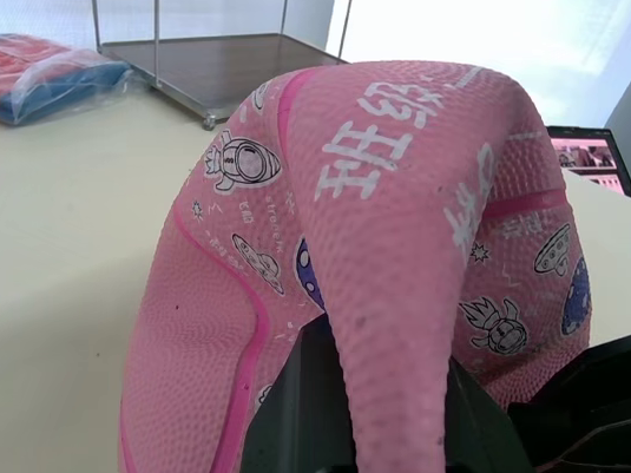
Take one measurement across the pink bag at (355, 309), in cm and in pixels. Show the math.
True size ~ 12.5 cm
Endpoints: (139, 312), (589, 307)
Size in pixels = sqrt((589 - 139)**2 + (312 - 307)**2) = 450 px
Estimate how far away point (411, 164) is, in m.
0.066
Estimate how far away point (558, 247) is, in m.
0.107
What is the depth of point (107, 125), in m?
0.394
